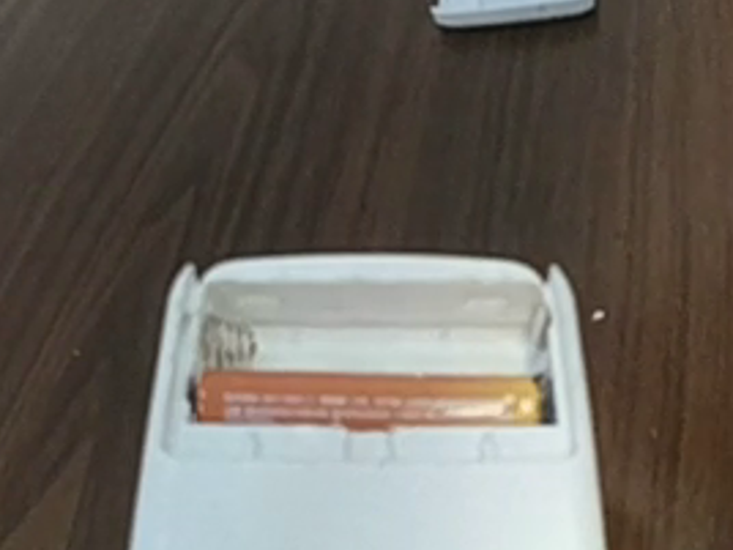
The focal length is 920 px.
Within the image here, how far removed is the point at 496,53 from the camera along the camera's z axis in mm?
261

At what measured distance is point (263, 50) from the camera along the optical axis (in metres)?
0.297

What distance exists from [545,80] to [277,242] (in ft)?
0.281

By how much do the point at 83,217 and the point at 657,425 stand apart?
17.8 centimetres

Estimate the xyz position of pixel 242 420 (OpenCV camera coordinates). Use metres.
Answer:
(-0.015, 0.017, 0.110)

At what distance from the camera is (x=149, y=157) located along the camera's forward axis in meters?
0.277

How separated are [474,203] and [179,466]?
137 mm

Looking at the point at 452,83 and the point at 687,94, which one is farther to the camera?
the point at 452,83

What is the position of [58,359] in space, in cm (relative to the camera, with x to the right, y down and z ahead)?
(-8.1, 2.2, 23.2)

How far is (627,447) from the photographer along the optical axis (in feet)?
0.562

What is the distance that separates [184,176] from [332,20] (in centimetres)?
7.6

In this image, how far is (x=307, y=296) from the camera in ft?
0.404

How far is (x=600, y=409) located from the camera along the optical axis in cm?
17.8

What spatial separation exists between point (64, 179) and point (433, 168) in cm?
12.4

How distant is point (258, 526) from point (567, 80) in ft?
0.592

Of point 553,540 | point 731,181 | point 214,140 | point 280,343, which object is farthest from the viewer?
point 214,140

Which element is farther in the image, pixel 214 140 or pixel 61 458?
pixel 214 140

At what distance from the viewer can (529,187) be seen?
0.223 meters

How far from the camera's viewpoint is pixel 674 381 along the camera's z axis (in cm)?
17.7

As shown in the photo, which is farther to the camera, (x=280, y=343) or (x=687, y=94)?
(x=687, y=94)

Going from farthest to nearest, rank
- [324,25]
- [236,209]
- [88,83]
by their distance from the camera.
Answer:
1. [88,83]
2. [324,25]
3. [236,209]

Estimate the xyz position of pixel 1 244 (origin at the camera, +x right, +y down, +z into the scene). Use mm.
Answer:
(-114, -9, 274)

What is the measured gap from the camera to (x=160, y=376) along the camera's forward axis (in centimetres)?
11.2
